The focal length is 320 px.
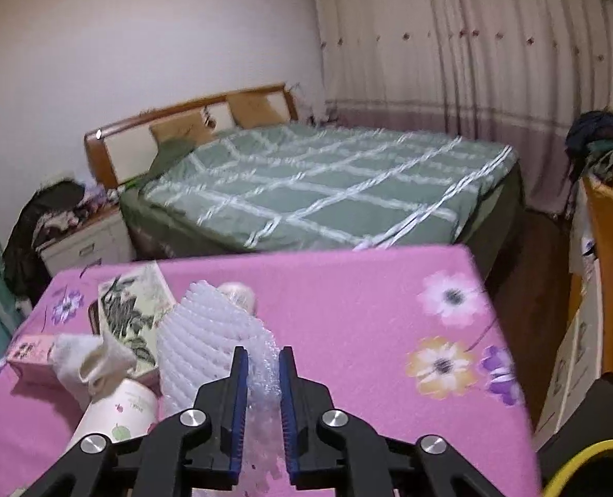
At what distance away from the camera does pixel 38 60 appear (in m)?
1.309

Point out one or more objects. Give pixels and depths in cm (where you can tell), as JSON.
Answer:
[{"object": "desk", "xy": [368, 313], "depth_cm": 30.7}, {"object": "foam net", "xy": [207, 339]}]

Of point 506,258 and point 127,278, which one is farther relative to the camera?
point 506,258

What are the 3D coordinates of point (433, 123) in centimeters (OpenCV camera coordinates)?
(119.6, -116.3, 264.0)

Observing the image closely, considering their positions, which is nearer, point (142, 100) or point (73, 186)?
point (73, 186)

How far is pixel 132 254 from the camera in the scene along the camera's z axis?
183.6 cm

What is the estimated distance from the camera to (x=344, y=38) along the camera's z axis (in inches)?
110.57

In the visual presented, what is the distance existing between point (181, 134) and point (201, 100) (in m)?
0.427

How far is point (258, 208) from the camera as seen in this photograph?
1.108 metres

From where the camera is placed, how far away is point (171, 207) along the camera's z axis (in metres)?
1.345

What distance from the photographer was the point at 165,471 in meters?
0.048

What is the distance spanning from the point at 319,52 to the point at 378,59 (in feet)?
2.355

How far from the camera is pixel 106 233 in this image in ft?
5.490

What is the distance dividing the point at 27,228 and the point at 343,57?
3.203m

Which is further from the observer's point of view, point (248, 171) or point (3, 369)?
point (248, 171)

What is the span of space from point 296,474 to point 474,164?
1600mm

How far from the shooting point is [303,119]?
3.133 metres

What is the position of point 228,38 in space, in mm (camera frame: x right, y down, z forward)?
(-608, -1882, 2320)
